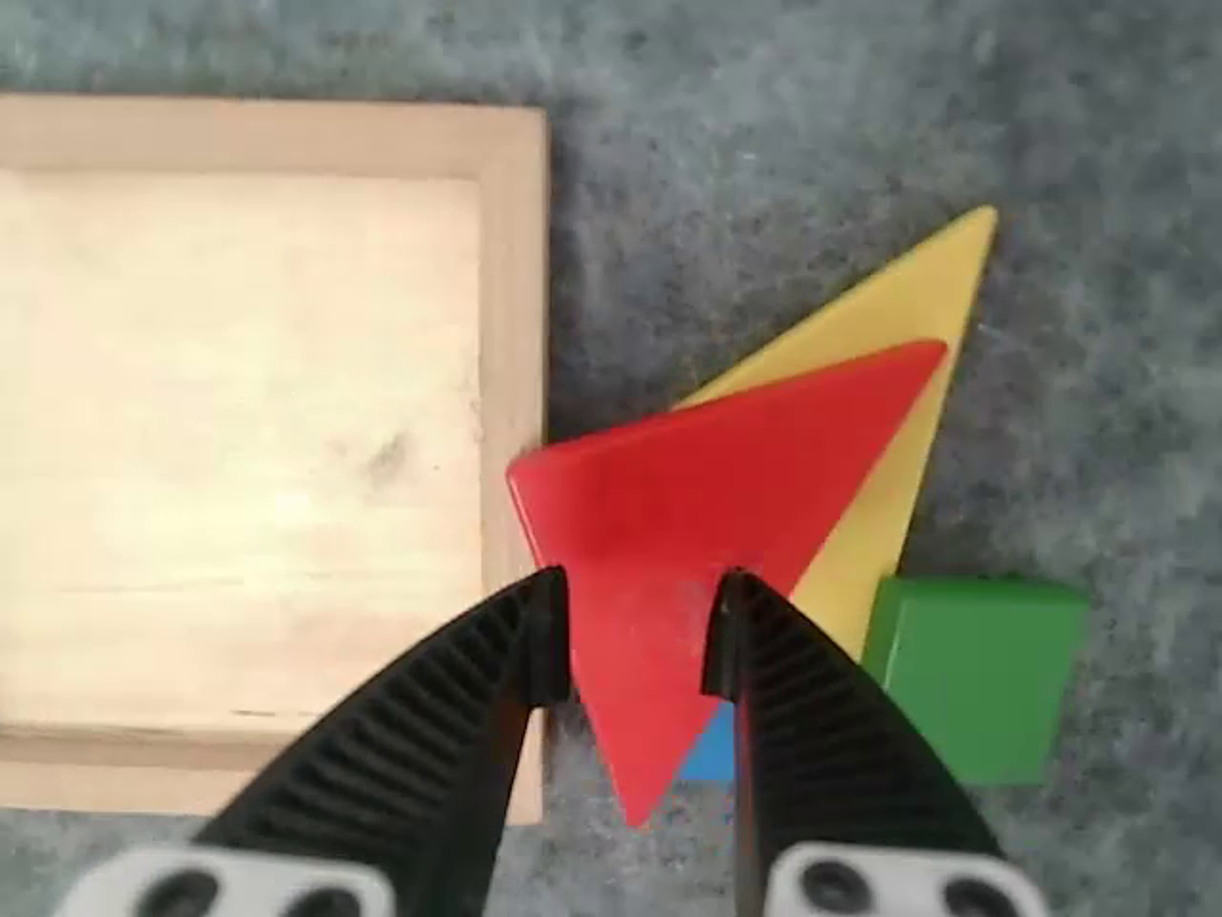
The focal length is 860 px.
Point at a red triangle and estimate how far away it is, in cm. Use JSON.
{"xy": [663, 501], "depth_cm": 13.7}
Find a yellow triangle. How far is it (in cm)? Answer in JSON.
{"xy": [923, 295], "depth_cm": 13.6}
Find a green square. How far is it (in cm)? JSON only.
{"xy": [974, 654], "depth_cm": 14.5}
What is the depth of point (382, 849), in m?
0.078
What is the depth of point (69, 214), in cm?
14.3
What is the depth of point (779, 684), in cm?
10.2
